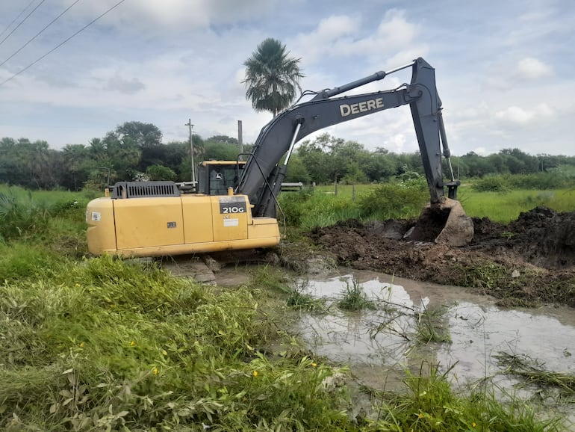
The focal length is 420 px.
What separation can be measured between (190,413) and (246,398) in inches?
13.5

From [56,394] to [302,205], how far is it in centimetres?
1086

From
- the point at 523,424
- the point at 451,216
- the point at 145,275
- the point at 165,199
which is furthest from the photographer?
the point at 451,216

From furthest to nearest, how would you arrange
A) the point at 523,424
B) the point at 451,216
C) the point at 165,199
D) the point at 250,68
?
the point at 250,68
the point at 451,216
the point at 165,199
the point at 523,424

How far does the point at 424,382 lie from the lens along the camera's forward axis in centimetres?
282

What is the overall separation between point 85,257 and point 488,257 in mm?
6282

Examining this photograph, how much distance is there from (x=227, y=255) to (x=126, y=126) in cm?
4280

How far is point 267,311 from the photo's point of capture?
15.8 ft

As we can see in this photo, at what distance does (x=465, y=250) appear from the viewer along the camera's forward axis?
7527 millimetres

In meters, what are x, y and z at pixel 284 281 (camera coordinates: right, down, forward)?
(-0.04, 1.00, 6.35)

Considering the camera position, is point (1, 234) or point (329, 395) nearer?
point (329, 395)

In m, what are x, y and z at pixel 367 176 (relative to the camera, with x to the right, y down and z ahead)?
(8.23, -4.10, 42.69)

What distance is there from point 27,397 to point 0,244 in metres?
5.91

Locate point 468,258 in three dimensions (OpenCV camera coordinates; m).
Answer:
(2.86, 0.68, 6.56)

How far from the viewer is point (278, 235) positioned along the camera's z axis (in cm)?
717

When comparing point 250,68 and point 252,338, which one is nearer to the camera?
point 252,338

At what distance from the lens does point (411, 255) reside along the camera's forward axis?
7059 mm

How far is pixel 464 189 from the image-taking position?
24.1 m

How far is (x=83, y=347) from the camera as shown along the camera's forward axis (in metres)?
3.23

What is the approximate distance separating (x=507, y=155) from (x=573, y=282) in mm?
47805

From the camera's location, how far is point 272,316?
4.57 metres

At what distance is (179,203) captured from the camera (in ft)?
20.6

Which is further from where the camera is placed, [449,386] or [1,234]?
[1,234]
